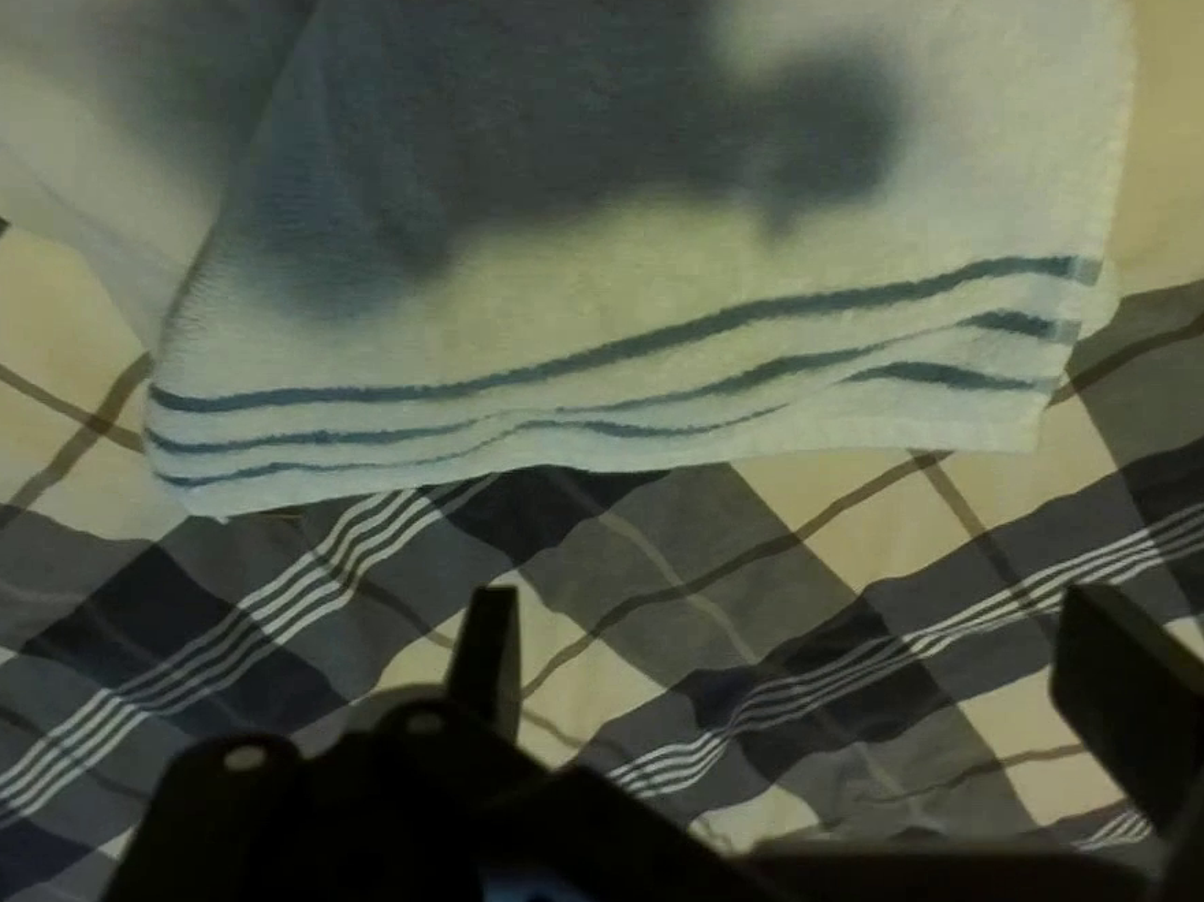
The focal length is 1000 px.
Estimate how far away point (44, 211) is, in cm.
34.2
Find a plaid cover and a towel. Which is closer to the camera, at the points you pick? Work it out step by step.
Plaid cover: at (2, 630), depth ≈ 60.7 cm
Towel: at (638, 227), depth ≈ 31.3 cm
Comparison: 31.3 < 60.7
Closer to the camera: towel
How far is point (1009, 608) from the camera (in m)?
0.62
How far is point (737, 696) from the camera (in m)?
0.69
